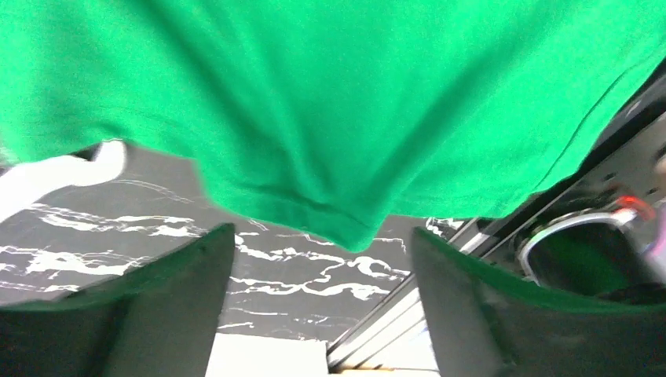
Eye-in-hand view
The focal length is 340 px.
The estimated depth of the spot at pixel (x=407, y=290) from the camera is 30 cm.
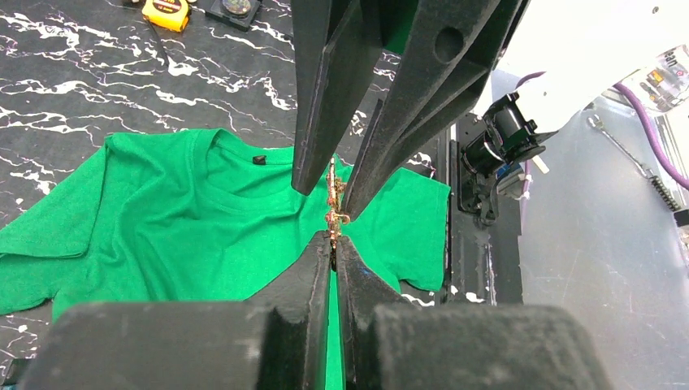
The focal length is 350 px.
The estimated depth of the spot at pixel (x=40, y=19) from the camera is 47 cm.
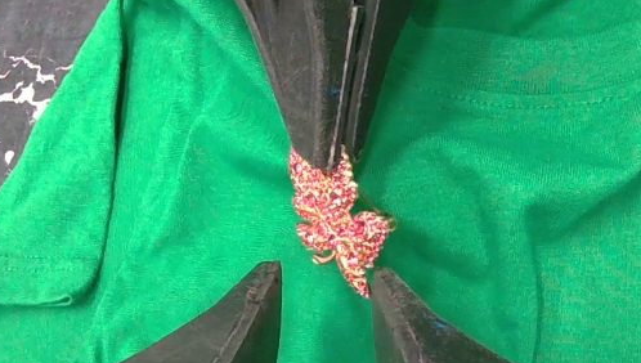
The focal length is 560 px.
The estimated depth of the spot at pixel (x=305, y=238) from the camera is 15 cm.
